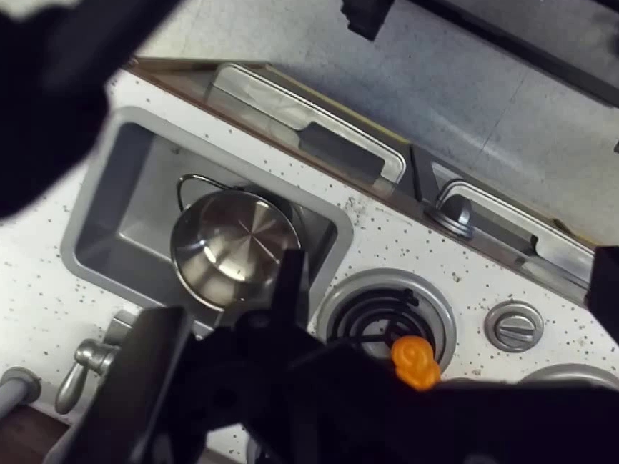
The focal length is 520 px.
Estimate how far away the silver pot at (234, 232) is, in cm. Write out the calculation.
Physical size ~ 12.6 cm
Opposite edges: (210, 307), (246, 189)
Apparent size = sqrt((246 - 210)**2 + (307 - 189)**2) = 123 px
Distance = focal length * physical size / apparent size = 520 * 12.6 / 123 = 53.3 cm
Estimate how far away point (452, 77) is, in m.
1.019
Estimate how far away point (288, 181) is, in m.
0.487
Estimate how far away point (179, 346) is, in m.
0.103
